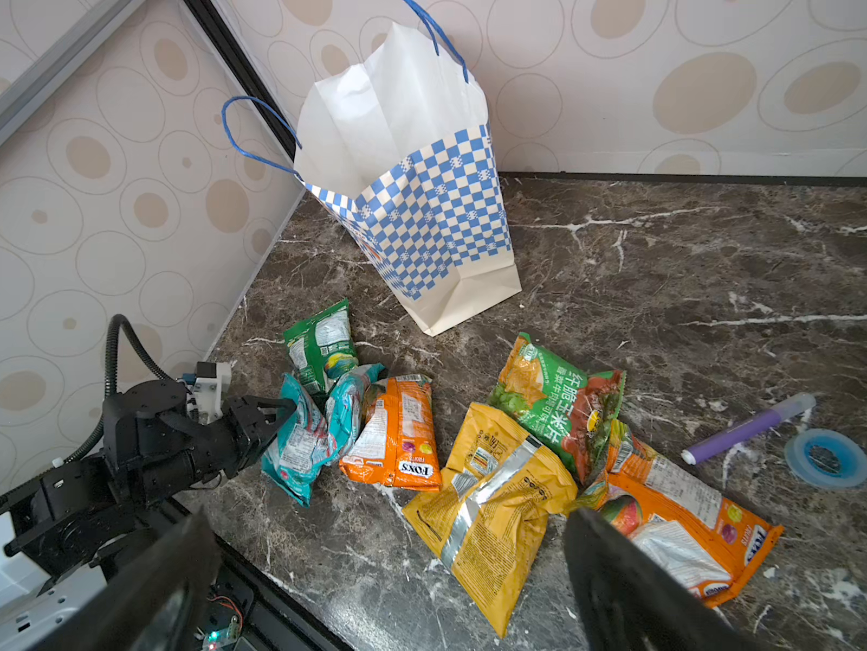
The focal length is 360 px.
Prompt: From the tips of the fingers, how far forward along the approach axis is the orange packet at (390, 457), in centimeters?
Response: about 27.9 cm

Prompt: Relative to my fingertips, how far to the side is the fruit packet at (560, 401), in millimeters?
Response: right by 198 mm

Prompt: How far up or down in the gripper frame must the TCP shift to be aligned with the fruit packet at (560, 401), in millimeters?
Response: down by 181 mm

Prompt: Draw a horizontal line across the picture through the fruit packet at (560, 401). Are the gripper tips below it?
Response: yes

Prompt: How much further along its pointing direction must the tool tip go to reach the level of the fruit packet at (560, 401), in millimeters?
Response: about 286 mm

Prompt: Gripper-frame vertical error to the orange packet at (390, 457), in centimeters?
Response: down by 26.0 cm

